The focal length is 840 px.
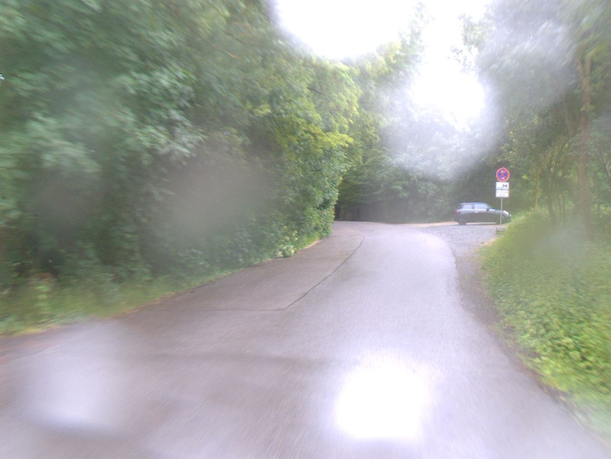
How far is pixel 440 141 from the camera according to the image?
224 feet

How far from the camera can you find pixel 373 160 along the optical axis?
73891 mm

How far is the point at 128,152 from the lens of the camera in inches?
463

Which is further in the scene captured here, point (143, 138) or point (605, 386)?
point (143, 138)

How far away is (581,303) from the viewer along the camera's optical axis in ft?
36.6

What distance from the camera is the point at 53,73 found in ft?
39.2

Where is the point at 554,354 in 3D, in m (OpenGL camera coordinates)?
(3.33, -1.59, -11.00)

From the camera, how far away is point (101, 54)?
1255cm

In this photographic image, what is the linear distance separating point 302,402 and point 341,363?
187 cm

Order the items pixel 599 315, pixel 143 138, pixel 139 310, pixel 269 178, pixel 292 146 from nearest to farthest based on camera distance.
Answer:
1. pixel 599 315
2. pixel 143 138
3. pixel 139 310
4. pixel 269 178
5. pixel 292 146

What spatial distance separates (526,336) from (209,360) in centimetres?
544

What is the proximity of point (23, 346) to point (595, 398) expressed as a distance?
6.93 m

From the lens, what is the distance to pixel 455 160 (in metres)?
67.1

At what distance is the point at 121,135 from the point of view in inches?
453

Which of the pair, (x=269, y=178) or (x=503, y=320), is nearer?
(x=503, y=320)

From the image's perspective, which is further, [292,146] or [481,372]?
[292,146]

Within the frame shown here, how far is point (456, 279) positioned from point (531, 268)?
2.38m

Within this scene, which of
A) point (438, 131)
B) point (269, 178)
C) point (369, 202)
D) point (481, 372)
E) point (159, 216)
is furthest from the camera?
point (369, 202)

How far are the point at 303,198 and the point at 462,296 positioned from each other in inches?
588

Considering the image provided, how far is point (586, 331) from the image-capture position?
33.8 feet

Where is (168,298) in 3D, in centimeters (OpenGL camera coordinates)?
(-252, -121, -1571)

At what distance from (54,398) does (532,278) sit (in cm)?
1058

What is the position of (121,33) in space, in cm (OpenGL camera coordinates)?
(-276, 281, -1280)
